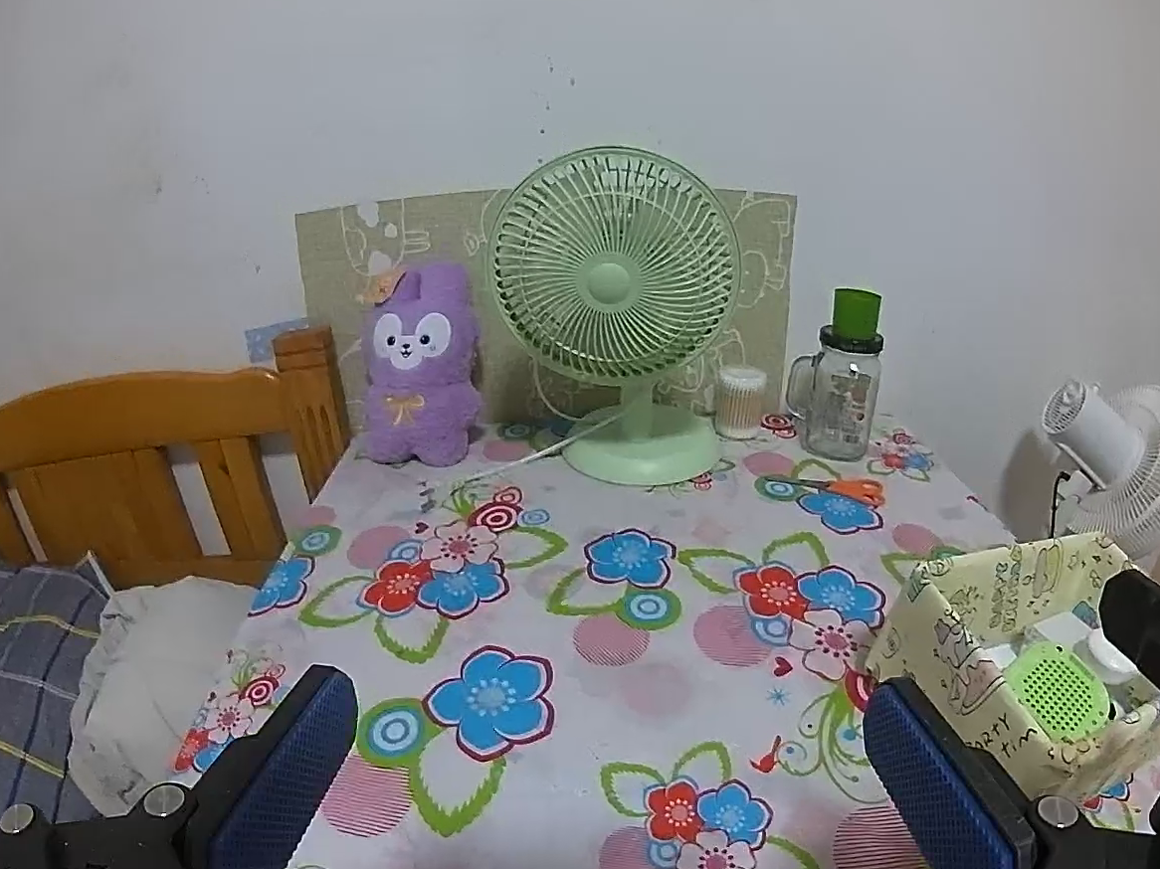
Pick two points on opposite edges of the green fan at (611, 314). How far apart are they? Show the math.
Physical size ≈ 19.6 cm
Endpoints: (497, 302), (720, 326)
Size in the image = √((720 − 497)² + (326 − 302)²) = 224 px
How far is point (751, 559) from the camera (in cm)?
50.0
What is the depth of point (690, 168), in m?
0.621
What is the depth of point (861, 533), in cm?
53.0
